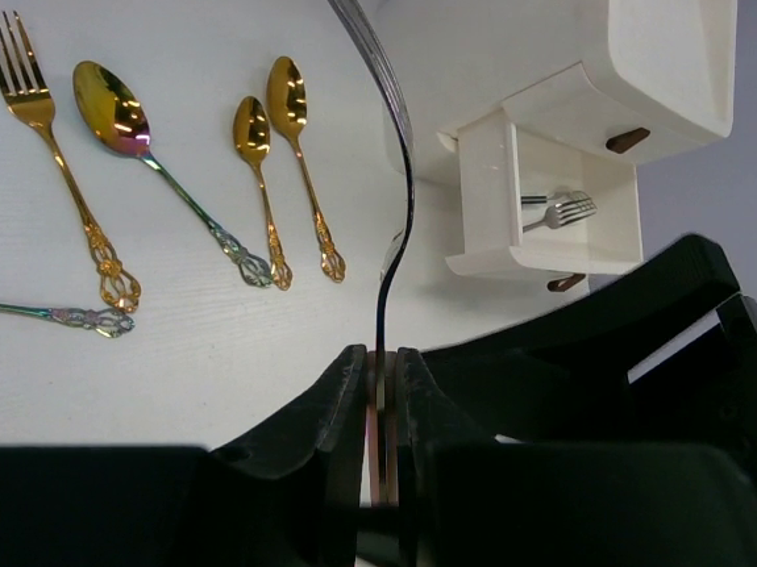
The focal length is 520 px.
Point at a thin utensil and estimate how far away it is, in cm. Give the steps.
Position in the image: (285, 87)
Endpoints: (277, 59), (326, 274)
Size in the image = sqrt((326 - 277)^2 + (274 - 59)^2) = 221 px
True size ≈ 19.2 cm
Depth = focal length * true size / size in the image = 520 * 19.2 / 221 = 45.2 cm
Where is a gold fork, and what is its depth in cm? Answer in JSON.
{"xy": [28, 99], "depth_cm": 33.4}
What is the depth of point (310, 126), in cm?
48.6
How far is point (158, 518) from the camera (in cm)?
3.2
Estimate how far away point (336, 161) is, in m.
0.502
